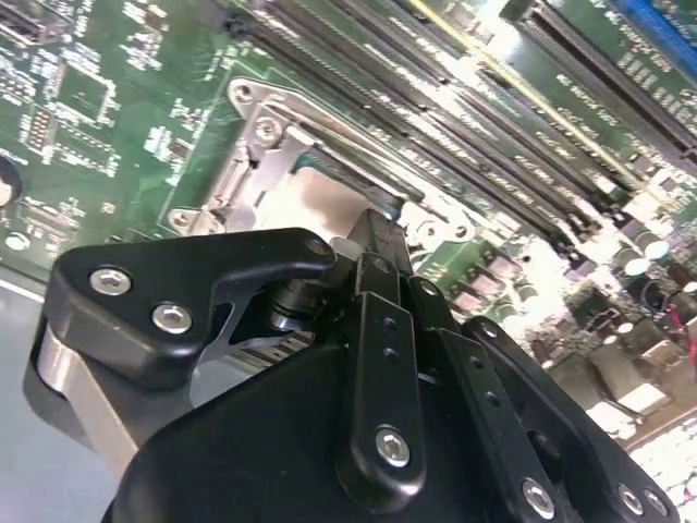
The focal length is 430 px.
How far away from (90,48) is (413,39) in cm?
10.2

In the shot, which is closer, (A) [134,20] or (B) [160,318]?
(B) [160,318]

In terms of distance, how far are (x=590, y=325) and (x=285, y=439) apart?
16.4cm

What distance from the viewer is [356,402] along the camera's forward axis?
6.8 cm

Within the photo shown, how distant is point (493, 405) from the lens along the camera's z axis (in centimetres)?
8.3

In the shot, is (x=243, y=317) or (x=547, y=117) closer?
(x=243, y=317)

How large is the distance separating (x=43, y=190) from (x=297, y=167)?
10.0 cm

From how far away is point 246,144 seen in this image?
0.148 meters

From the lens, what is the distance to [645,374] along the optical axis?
18.2cm

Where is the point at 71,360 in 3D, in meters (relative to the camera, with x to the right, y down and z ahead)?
(-0.045, 0.017, 0.070)

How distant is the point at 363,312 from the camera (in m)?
0.092

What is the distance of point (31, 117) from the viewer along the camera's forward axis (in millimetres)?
148

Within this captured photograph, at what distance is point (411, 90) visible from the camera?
14.0 centimetres

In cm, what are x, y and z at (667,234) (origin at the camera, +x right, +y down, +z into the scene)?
(12.9, -1.0, 17.2)

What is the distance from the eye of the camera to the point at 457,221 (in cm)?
16.8

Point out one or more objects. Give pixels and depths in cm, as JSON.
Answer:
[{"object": "cpu", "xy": [317, 201], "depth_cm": 15.7}]

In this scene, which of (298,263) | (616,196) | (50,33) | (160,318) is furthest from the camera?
(616,196)

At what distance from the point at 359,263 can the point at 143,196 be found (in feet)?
0.316
